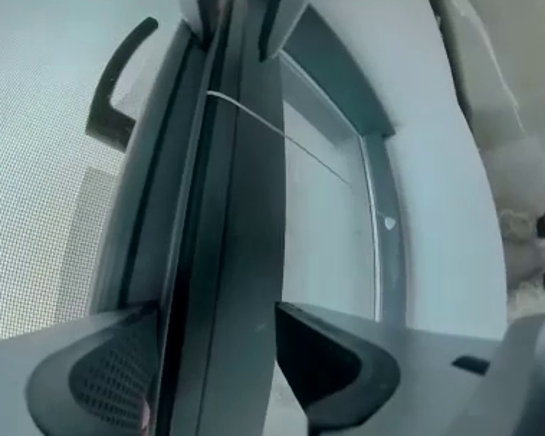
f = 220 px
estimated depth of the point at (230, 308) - 11.0 cm.
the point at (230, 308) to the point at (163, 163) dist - 8.3 cm.
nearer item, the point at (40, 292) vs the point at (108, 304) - The point at (108, 304).
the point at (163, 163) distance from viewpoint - 9.3 cm.
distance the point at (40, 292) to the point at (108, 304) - 9.4 cm.
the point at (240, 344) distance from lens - 11.2 cm.
